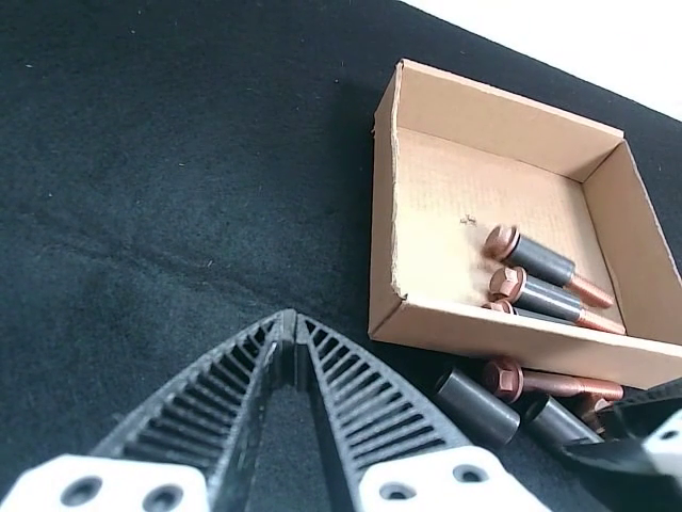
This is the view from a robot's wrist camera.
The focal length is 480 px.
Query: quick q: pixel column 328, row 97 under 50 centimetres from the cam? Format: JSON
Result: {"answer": true}
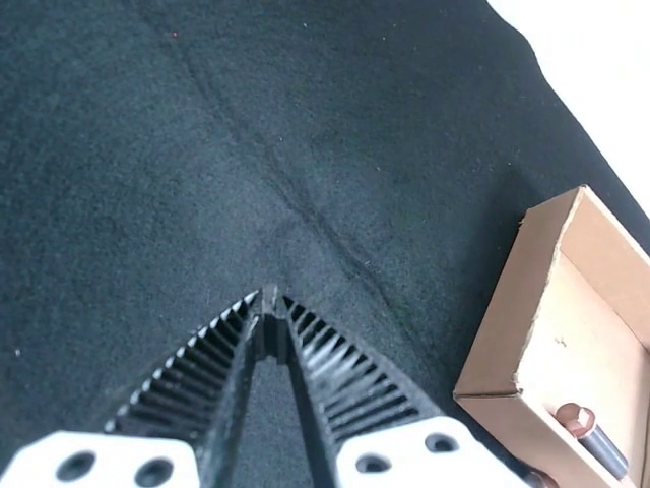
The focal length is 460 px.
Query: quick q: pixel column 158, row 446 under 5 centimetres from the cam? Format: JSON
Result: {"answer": false}
